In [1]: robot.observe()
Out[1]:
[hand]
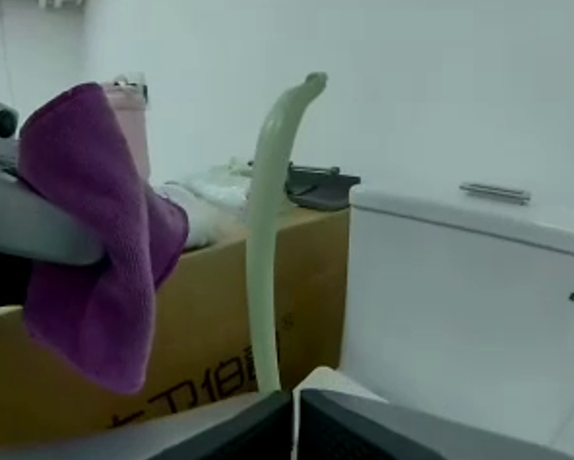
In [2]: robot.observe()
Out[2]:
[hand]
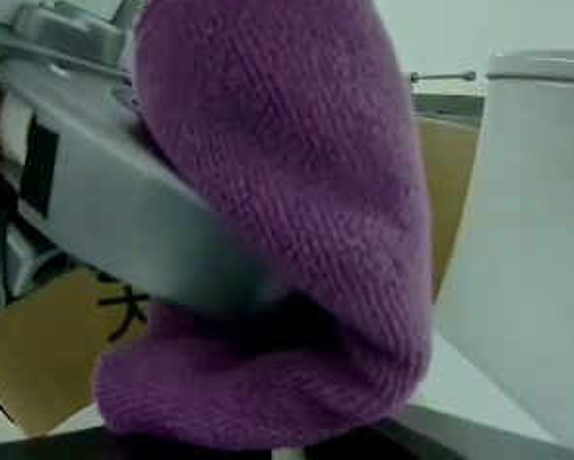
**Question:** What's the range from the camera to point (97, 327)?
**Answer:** 294 millimeters

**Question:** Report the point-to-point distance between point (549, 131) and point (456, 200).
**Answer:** 245 millimeters

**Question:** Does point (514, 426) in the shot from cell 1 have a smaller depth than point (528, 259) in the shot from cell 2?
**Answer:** no

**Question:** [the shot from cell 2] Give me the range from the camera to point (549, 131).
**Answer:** 185 millimeters

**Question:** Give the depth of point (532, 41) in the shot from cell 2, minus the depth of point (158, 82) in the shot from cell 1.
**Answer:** -975 millimeters

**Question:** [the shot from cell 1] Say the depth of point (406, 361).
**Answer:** 371 millimeters

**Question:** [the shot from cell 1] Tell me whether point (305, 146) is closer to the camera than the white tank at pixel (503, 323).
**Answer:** no

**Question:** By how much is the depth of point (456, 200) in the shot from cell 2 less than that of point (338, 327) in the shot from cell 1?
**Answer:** 207 millimeters

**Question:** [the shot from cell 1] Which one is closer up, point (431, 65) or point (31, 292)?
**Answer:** point (31, 292)

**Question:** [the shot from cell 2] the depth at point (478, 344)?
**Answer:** 260 millimeters

